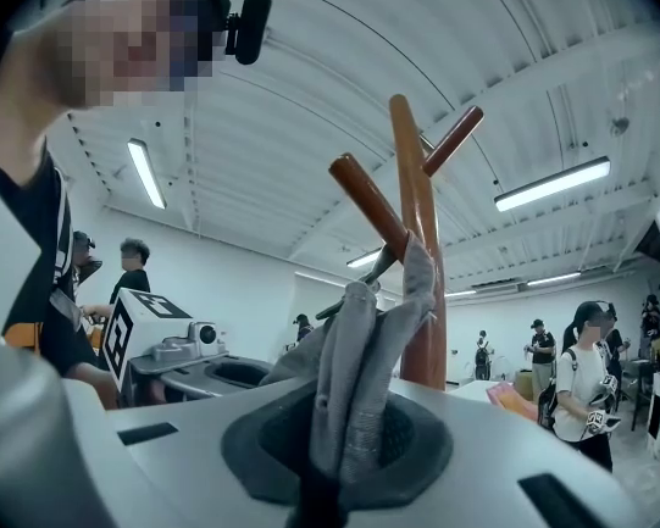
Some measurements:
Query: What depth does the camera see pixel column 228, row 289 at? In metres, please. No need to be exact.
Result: Looks like 3.17m.
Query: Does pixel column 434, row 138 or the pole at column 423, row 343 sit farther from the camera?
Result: That would be pixel column 434, row 138.
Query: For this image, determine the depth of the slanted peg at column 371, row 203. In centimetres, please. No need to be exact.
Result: Close to 11cm.
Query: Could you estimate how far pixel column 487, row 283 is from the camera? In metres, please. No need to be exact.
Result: Roughly 3.57m.
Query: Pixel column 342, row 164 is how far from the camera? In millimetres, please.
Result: About 104mm from the camera.
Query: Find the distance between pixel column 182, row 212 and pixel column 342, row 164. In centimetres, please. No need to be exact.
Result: Approximately 337cm.
